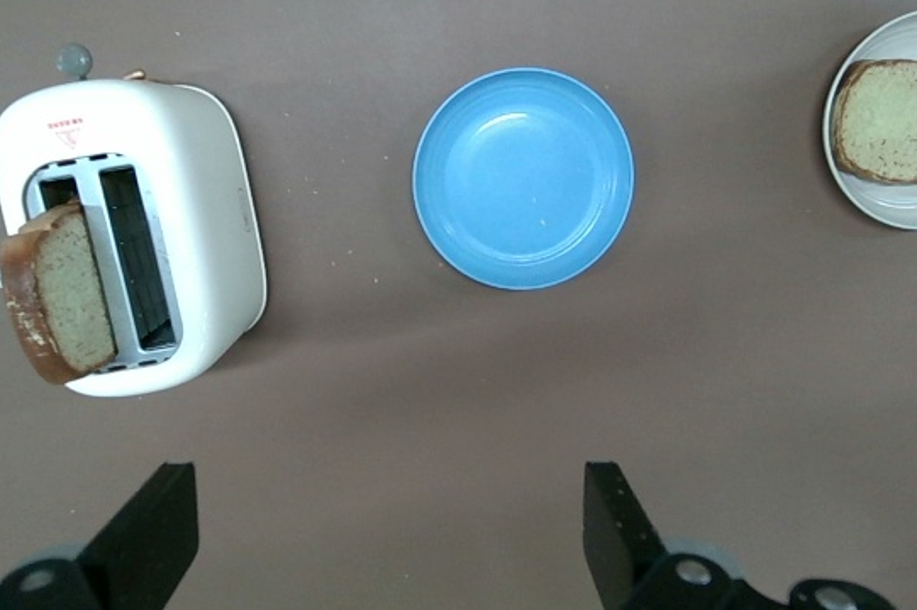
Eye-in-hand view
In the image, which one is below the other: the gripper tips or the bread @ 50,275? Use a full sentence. In the image, the gripper tips are below the bread @ 50,275.
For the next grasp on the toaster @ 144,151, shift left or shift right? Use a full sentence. The side of the gripper that the toaster is on is the left.
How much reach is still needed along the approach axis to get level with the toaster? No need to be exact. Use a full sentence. To be level with the toaster, the gripper must still advance 11 inches.
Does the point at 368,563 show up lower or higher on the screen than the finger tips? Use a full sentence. In the photo, the point at 368,563 appears lower than the finger tips.
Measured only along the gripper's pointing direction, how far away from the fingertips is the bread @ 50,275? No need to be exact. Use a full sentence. Looking down the gripper's axis, the fingertips are behind the bread @ 50,275 by 9 inches.
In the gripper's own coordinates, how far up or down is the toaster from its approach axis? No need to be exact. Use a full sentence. Looking through the wrist camera, the vertical separation between the gripper's forward line and the toaster is 3 inches up.
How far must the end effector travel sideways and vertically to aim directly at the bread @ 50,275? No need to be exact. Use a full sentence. Relative to where the gripper currently aims, the bread @ 50,275 lies 9 inches left and 0 inches up.
